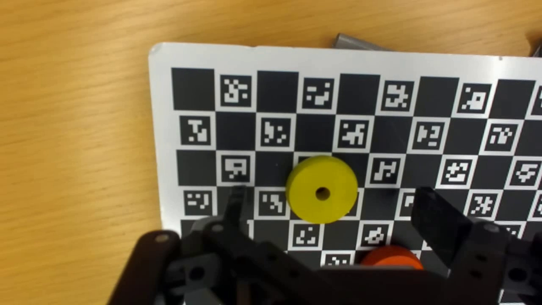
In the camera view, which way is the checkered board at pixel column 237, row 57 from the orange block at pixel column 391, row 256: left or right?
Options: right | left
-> left
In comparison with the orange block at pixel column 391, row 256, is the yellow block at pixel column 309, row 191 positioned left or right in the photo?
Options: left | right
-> left
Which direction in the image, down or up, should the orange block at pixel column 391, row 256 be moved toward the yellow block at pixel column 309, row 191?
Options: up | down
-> up
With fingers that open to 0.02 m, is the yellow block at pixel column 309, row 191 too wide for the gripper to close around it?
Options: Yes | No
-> Yes
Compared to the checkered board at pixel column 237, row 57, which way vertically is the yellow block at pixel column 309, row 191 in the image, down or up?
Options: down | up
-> down
